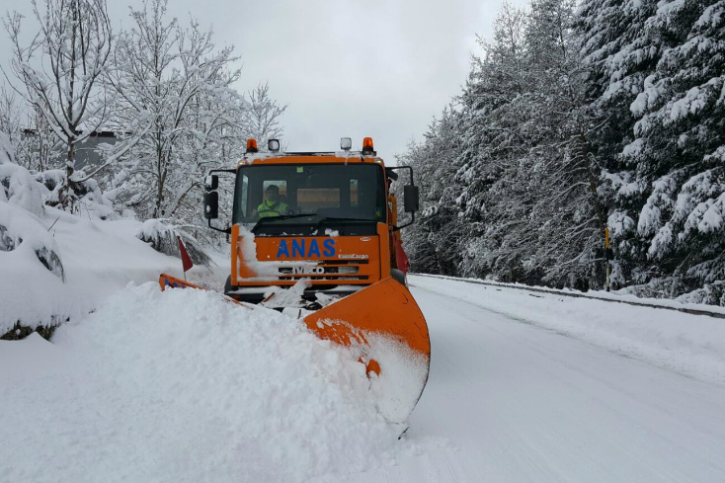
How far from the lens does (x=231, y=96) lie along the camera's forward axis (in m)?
15.3

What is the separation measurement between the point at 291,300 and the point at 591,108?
15.3 m

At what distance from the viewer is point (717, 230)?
35.7ft

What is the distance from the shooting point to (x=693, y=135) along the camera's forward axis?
12145 millimetres

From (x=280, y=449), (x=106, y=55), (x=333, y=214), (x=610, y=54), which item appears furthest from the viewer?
(x=610, y=54)

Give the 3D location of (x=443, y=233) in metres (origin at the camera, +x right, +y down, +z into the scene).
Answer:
(6.05, -0.59, 36.12)

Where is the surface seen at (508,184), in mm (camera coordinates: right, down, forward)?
(6804, -2672, 22434)

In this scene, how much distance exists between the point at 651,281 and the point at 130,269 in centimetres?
1377

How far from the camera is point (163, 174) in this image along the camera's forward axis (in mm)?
13991

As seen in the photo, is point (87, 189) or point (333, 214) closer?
point (333, 214)

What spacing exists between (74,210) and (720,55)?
15.7 meters

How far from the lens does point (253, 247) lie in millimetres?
5246

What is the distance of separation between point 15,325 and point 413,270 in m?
41.0

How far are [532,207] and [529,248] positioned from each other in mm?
1952

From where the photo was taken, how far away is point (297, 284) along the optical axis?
5.00m

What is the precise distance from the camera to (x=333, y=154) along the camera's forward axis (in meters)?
5.91

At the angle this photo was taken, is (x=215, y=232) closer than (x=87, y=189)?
No

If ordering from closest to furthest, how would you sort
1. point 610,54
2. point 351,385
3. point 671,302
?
point 351,385 → point 671,302 → point 610,54

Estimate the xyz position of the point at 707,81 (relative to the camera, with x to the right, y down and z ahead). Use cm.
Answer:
(855, -396, 1189)

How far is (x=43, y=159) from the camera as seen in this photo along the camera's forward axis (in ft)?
58.9

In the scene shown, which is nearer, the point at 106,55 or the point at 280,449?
the point at 280,449

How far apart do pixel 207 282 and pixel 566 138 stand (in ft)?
43.7

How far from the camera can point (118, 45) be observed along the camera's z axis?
44.0 feet
